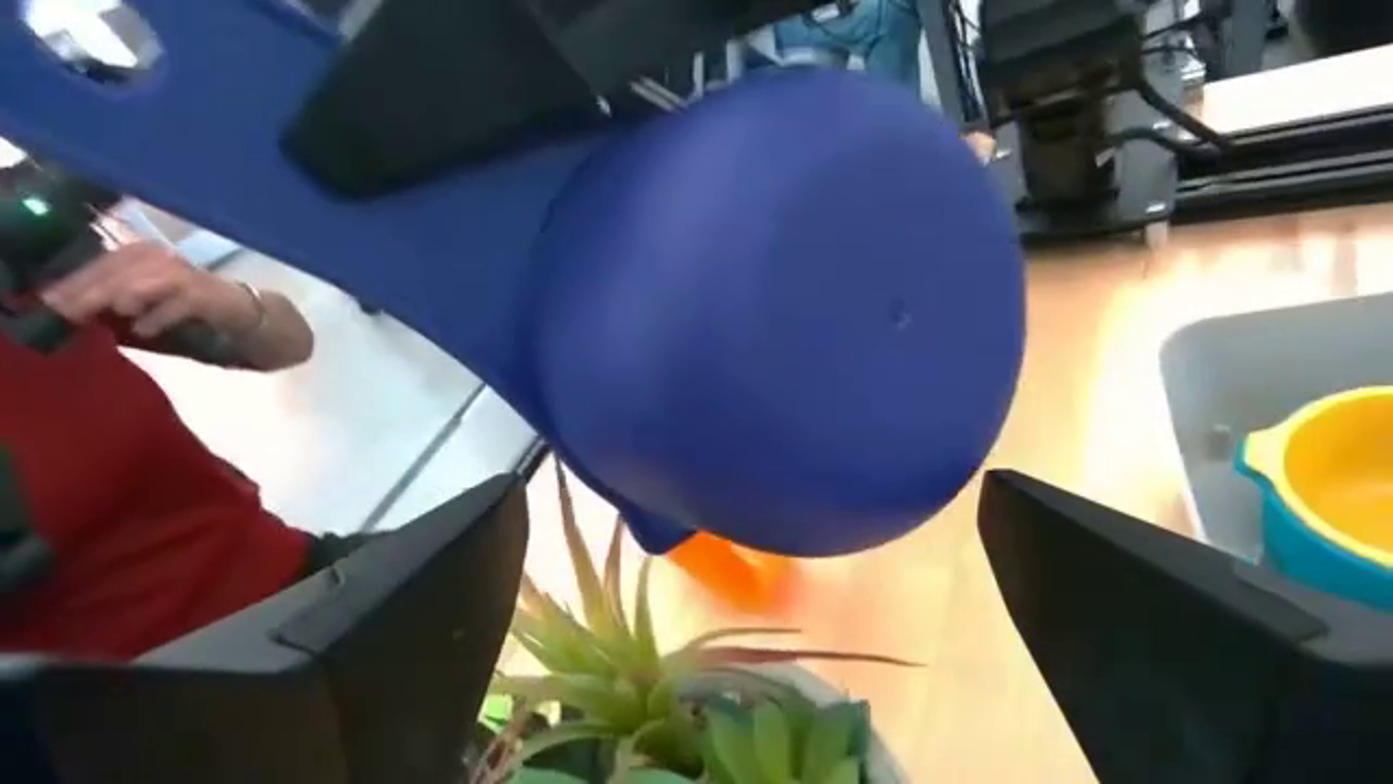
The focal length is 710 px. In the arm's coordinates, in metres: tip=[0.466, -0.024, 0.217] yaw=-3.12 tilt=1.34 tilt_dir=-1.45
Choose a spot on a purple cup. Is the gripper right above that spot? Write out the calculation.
Purple cup: pixel (760, 305)
Spot straight below the gripper: (760, 511)
Offset right in the image ≈ 0.013 m
Offset up in the image ≈ -0.002 m
Image right, in the arm's axes = (cos(yaw), sin(yaw)) = (cos(-3.12), sin(-3.12)) = (-1.000, -0.022)
Image up, in the arm's axes = (-sin(yaw), cos(yaw)) = (0.022, -1.000)
Move = offset right × image right + offset up × image up = 0.013 × (-1.000, -0.022) + (-0.002) × (0.022, -1.000) = (-0.013, 0.002) m
New position = tip + move = (0.466, -0.024) + (-0.013, 0.002) = (0.453, -0.022) m
Length of the move = √((-0.013)² + 0.002²) = 0.013 m
Lined up (within 0.02 m)? 0.013 < 0.02, so yes
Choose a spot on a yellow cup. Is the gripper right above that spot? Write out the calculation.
Yellow cup: pixel (1330, 471)
Spot straight below the gripper: (760, 511)
Offset right in the image ≈ 0.174 m
Offset up in the image ≈ 0.119 m
Image right, in the arm's axes = (cos(yaw), sin(yaw)) = (cos(-3.12), sin(-3.12)) = (-1.000, -0.022)
Image up, in the arm's axes = (-sin(yaw), cos(yaw)) = (0.022, -1.000)
Move = offset right × image right + offset up × image up = 0.174 × (-1.000, -0.022) + 0.119 × (0.022, -1.000) = (-0.171, -0.123) m
New position = tip + move = (0.466, -0.024) + (-0.171, -0.123) = (0.295, -0.147) m
Length of the move = √((-0.171)² + (-0.123)²) = 0.211 m
Lined up (within 0.02 m)? 0.211 ≥ 0.02, so no
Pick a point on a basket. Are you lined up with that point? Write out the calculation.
Basket: pixel (1261, 403)
Spot straight below the gripper: (760, 511)
Offset right in the image ≈ 0.172 m
Offset up in the image ≈ 0.157 m
Image right, in the arm's axes = (cos(yaw), sin(yaw)) = (cos(-3.12), sin(-3.12)) = (-1.000, -0.022)
Image up, in the arm's axes = (-sin(yaw), cos(yaw)) = (0.022, -1.000)
Move = offset right × image right + offset up × image up = 0.172 × (-1.000, -0.022) + 0.157 × (0.022, -1.000) = (-0.169, -0.161) m
New position = tip + move = (0.466, -0.024) + (-0.169, -0.161) = (0.297, -0.185) m
Length of the move = √((-0.169)² + (-0.161)²) = 0.233 m
Lined up (within 0.02 m)? 0.233 ≥ 0.02, so no
